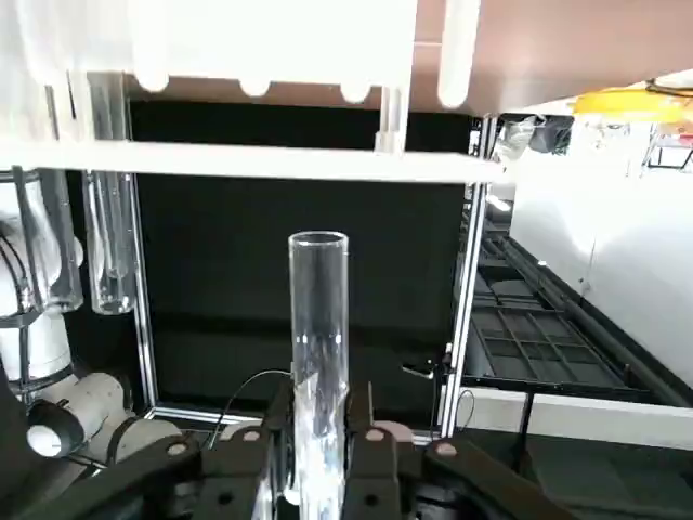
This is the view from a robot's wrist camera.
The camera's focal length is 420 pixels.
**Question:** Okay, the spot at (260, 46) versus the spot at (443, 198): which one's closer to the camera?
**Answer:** the spot at (260, 46)

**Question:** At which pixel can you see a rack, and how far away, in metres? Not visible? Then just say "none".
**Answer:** (249, 160), 0.14 meters

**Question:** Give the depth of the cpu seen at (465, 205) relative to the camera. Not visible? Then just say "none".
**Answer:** none

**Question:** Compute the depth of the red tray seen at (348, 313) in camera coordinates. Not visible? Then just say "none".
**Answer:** none

